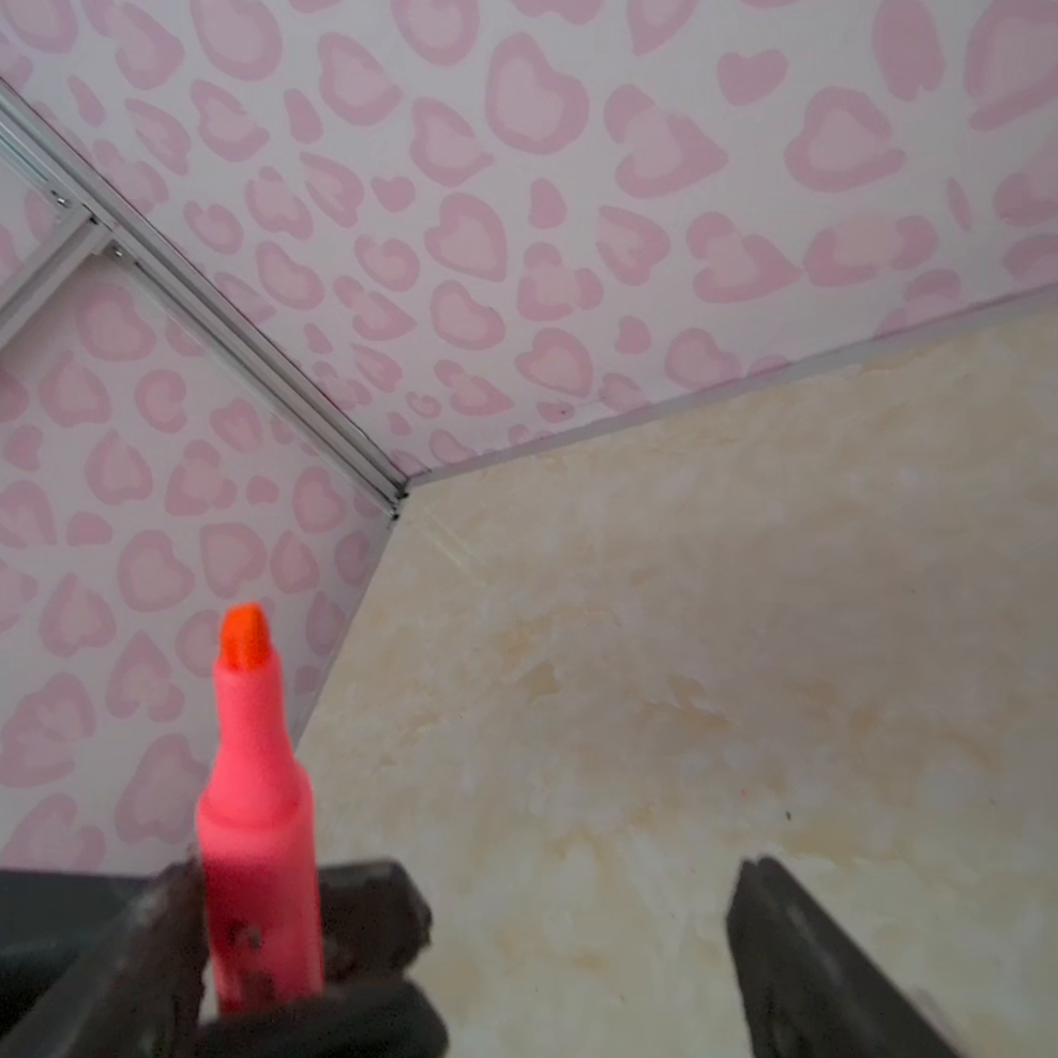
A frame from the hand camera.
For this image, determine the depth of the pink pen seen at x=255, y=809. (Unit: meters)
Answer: About 0.089 meters from the camera.
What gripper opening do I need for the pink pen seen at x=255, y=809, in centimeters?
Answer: That'd be about 1.4 centimeters.
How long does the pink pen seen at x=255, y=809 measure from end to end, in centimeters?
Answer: It's about 5.2 centimeters long.
